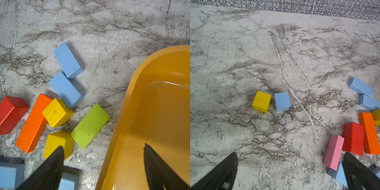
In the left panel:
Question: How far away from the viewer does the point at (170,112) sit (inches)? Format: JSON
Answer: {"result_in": 5.6}

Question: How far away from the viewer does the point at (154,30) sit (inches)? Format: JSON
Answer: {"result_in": 6.8}

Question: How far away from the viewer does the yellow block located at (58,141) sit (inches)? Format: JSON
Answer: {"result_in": 6.1}

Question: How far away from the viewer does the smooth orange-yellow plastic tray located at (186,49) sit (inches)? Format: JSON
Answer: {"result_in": 3.6}

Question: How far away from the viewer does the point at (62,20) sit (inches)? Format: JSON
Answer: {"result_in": 9.1}

